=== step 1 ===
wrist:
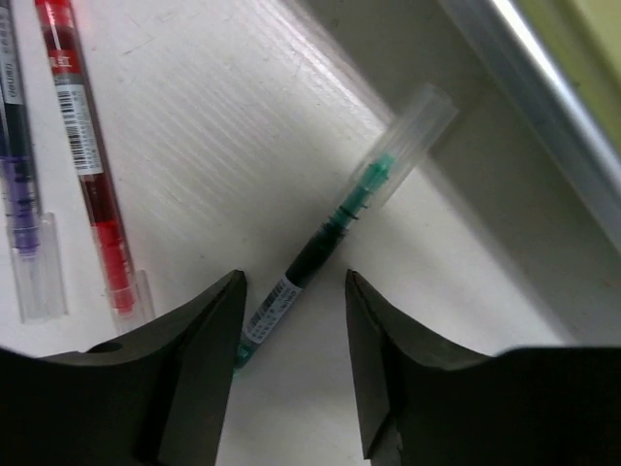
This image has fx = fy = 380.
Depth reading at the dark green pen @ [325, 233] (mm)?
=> 139mm
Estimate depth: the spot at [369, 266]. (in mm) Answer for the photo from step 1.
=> 148mm
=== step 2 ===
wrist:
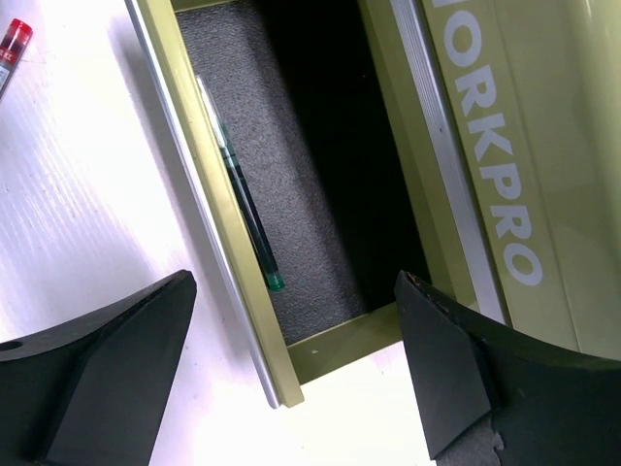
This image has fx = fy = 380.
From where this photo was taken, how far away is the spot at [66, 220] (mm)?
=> 234mm
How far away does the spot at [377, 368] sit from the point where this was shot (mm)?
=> 312mm
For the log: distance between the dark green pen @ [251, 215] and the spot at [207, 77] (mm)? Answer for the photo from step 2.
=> 90mm
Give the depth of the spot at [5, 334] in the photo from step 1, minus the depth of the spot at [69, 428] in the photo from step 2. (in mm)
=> 89mm
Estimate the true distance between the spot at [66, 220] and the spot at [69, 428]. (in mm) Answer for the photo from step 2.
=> 198mm
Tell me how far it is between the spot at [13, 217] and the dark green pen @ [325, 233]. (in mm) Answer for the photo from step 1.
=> 118mm
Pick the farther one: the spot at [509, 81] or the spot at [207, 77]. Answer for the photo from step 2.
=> The spot at [207, 77]
